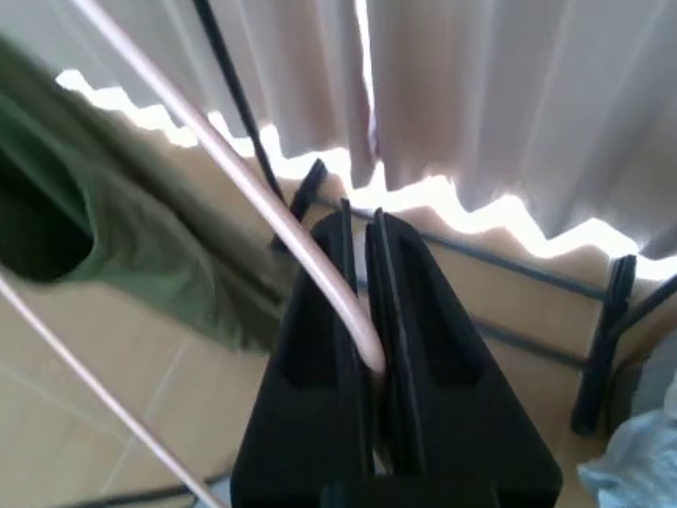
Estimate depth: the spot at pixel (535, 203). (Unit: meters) around 1.095 m
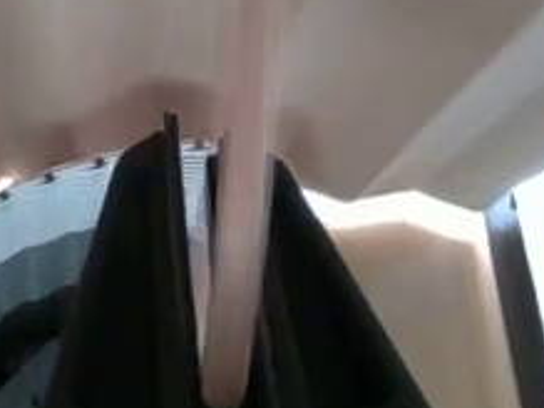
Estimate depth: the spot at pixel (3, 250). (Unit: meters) around 0.694 m
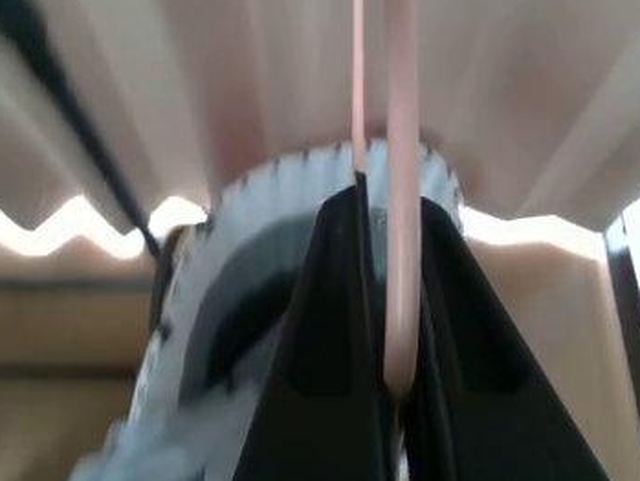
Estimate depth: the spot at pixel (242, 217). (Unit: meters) around 0.760 m
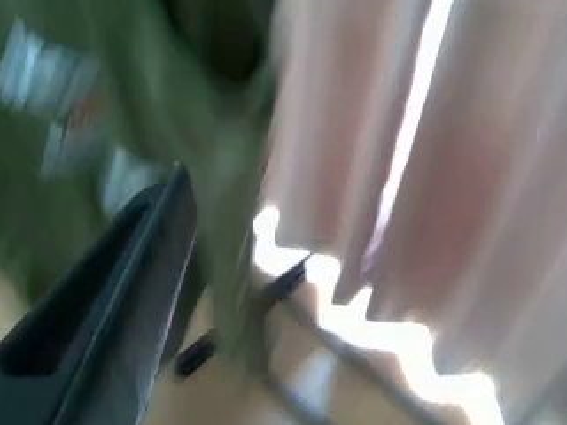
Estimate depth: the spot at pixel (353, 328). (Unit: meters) around 1.278 m
